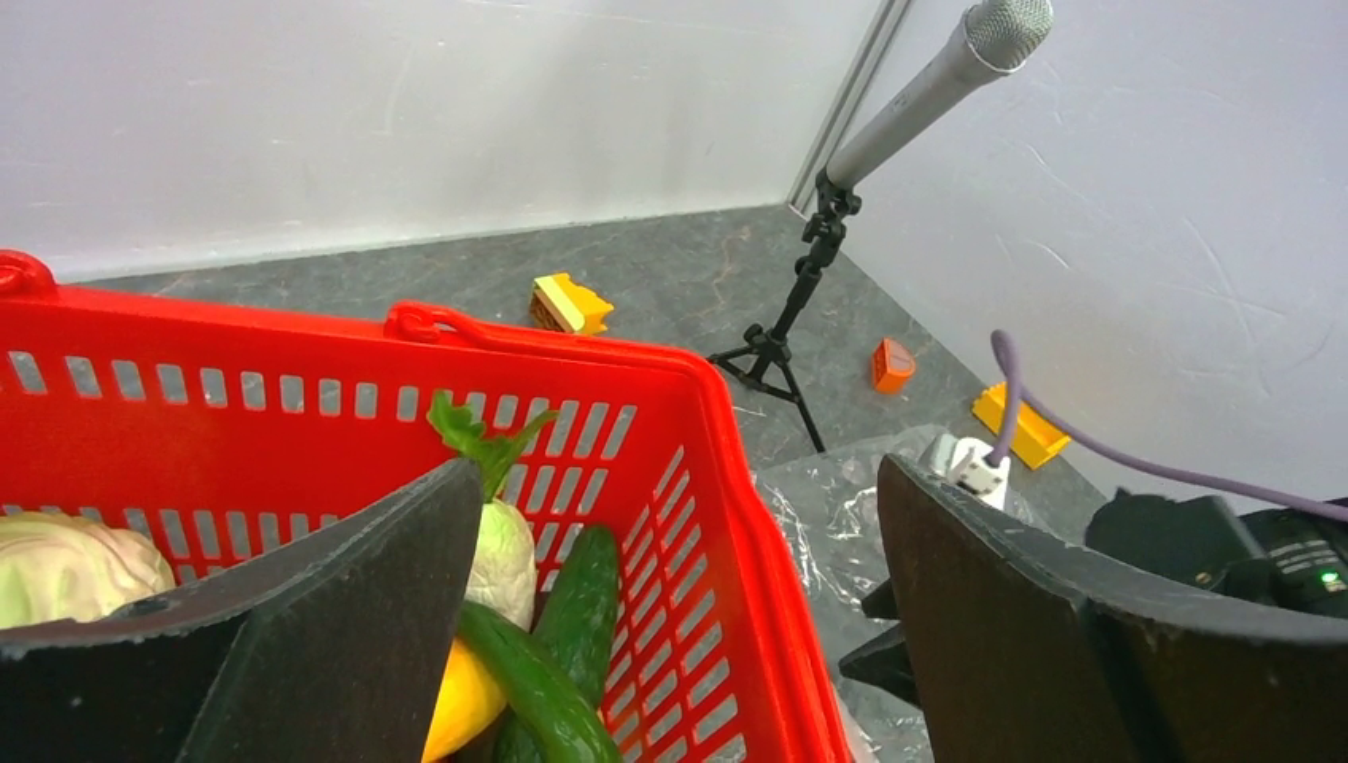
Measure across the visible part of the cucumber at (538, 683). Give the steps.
Physical size ~ 2.6 cm
Edge pixels: (510, 703), (560, 669)
Apparent size = sqrt((560 - 510)**2 + (703 - 669)**2) = 60 px
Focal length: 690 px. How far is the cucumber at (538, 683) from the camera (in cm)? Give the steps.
Distance = focal length * physical size / apparent size = 690 * 2.6 / 60 = 29.9 cm
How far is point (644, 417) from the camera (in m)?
0.36
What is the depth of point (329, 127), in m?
0.61
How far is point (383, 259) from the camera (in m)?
0.68
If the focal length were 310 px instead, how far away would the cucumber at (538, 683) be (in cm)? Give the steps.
Distance = focal length * physical size / apparent size = 310 * 2.6 / 60 = 13.4 cm
